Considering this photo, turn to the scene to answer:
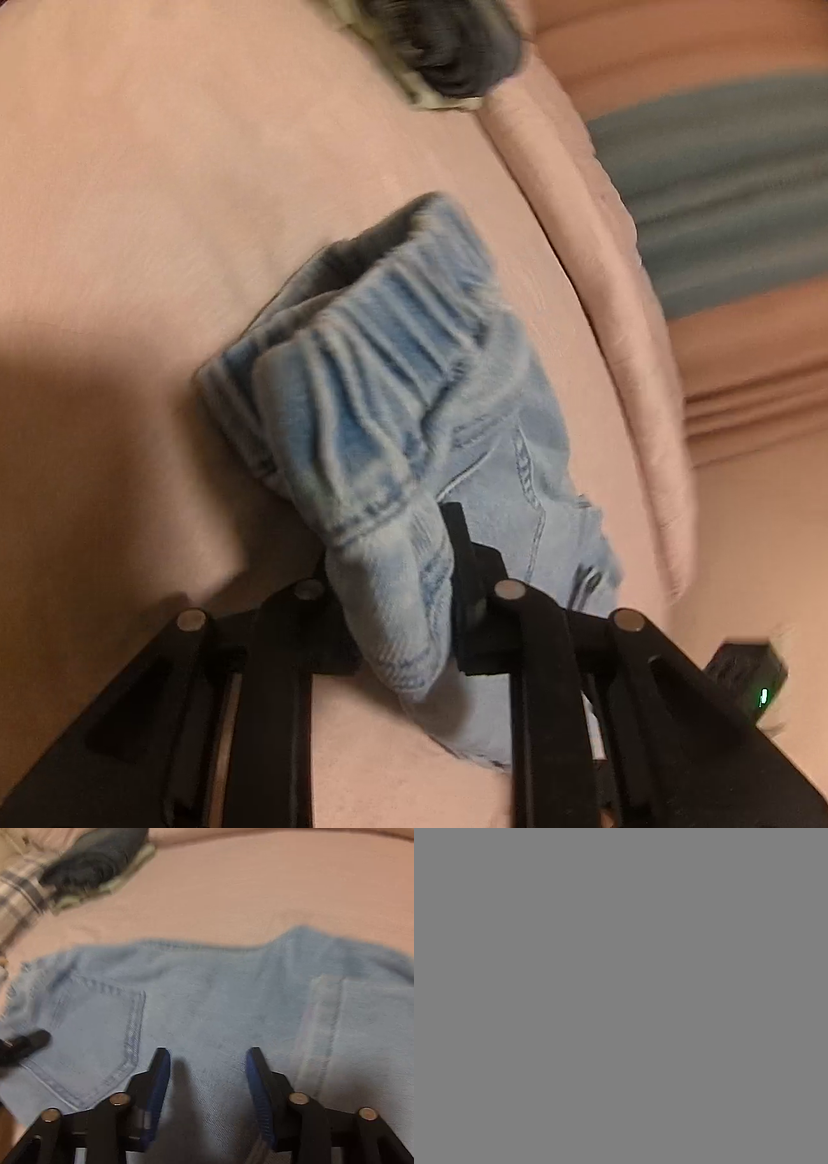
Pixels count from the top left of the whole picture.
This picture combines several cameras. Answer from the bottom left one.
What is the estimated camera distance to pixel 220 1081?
0.121 metres

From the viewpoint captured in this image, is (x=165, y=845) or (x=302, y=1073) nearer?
(x=302, y=1073)

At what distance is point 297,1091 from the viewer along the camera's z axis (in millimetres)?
104

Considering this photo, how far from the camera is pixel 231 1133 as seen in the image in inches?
4.10

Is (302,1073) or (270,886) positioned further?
(270,886)

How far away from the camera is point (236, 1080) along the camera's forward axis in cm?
11.9

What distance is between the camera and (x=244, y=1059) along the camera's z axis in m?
0.124

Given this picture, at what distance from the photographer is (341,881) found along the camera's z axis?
0.190 meters

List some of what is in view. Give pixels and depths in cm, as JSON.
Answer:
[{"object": "sheet", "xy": [286, 882], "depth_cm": 21.3}, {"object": "pants", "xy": [248, 997], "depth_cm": 14.4}, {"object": "folded dark blue garment", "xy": [101, 850], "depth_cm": 33.2}]

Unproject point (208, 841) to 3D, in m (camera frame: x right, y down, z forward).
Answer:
(0.003, -0.300, 0.393)

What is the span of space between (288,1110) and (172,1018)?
0.096m

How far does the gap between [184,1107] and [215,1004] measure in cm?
6.5

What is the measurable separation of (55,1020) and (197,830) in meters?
0.436

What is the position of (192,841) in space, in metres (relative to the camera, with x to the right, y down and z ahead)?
(-0.031, -0.324, 0.425)

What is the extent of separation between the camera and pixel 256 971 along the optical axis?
153 mm

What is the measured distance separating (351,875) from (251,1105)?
23.5 centimetres

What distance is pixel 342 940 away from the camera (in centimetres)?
14.1

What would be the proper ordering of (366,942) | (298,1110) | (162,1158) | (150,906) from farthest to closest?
(150,906)
(366,942)
(162,1158)
(298,1110)
